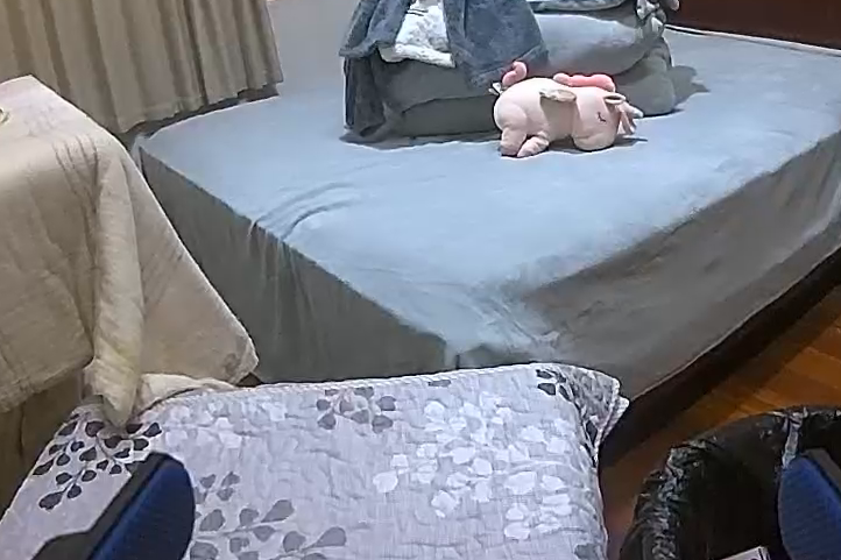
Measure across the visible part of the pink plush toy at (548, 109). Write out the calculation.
Real size ≈ 30.1 cm
Opposite edges: (494, 109), (635, 109)
Apparent size = 635 − 494 = 141 px
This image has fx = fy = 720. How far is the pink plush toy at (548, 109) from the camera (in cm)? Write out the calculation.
Depth = focal length × real size / apparent size = 720 × 30.1 / 141 = 153.7 cm
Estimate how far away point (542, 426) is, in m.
0.651
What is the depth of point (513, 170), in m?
1.417
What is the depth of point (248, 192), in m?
1.542
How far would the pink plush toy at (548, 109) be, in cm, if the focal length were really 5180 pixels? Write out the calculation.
Depth = focal length × real size / apparent size = 5180 × 30.1 / 141 = 1105.8 cm
